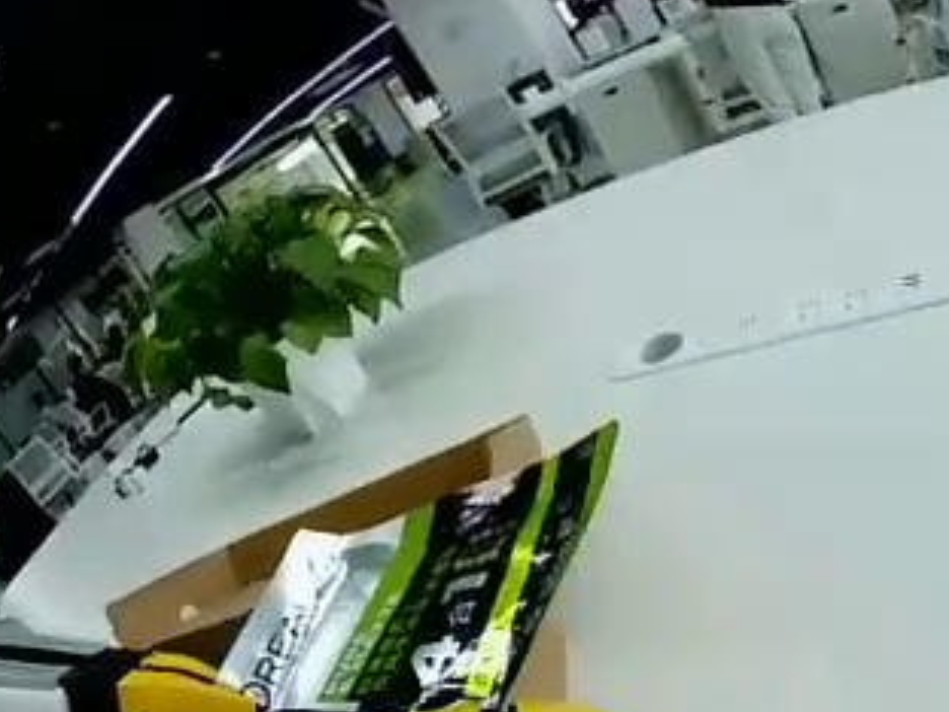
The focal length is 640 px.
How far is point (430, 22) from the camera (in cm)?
478.9
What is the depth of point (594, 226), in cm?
86.6
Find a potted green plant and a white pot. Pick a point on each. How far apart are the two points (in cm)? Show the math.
Potted green plant: pixel (244, 327), depth ≈ 67.4 cm
White pot: pixel (326, 381), depth ≈ 77.8 cm
Offset across the image ≈ 9.0 cm
Depth offset = 77.8 - 67.4 = 10.4 cm
Distance = √(offset across the image² + depth offset²) = √(9.0² + 10.4²) = 13.8 cm
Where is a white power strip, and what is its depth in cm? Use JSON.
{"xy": [664, 351], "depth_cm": 50.6}
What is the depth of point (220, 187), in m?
5.849
